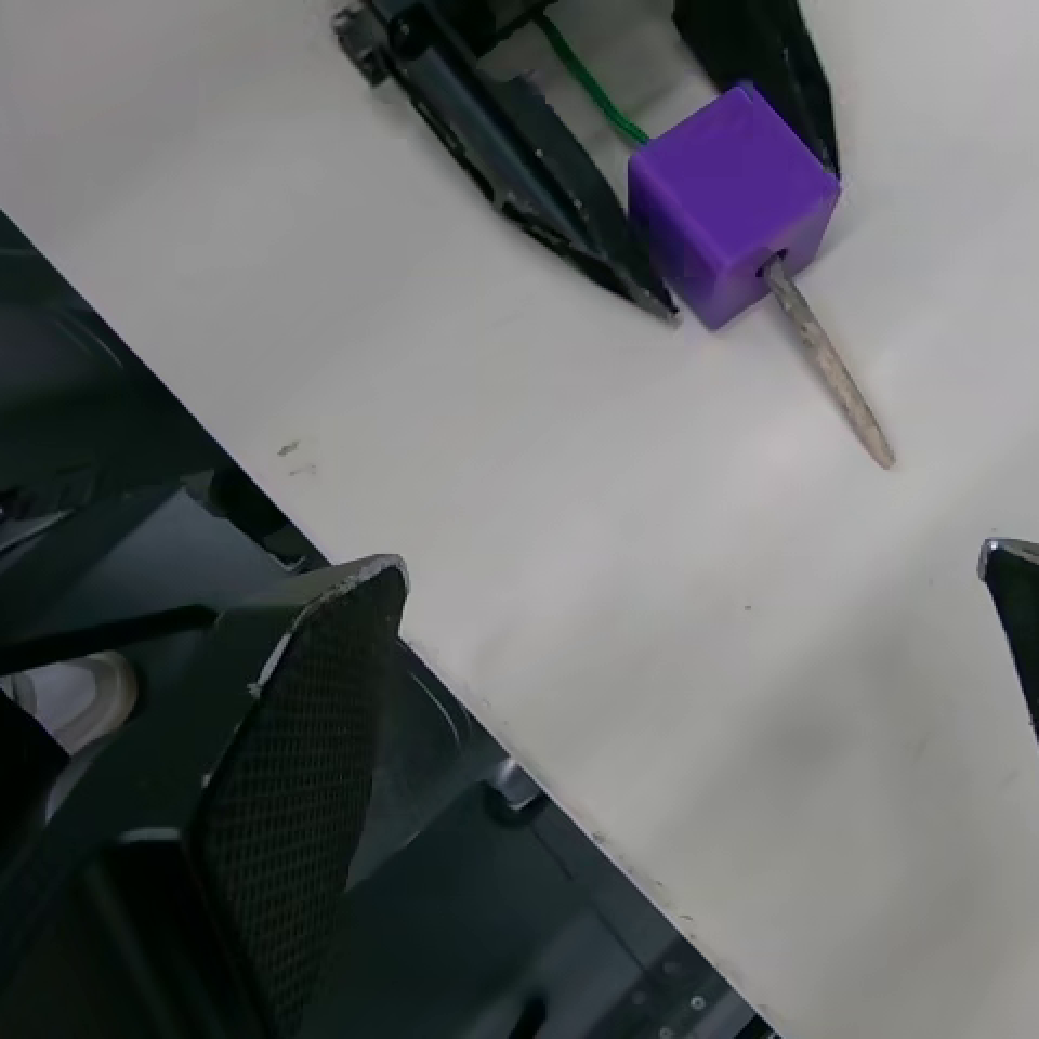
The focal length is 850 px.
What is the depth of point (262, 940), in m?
0.062
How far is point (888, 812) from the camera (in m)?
0.150
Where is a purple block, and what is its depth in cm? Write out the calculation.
Pixel: (728, 189)
Endpoints: (654, 256), (806, 148)
Size in pixels = sqrt((806 - 654)^2 + (256 - 148)^2) = 186 px
Real size: about 3.5 cm
Distance = focal length * real size / size in pixels = 850 * 3.5 / 186 = 16.0 cm
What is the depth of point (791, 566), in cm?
16.3
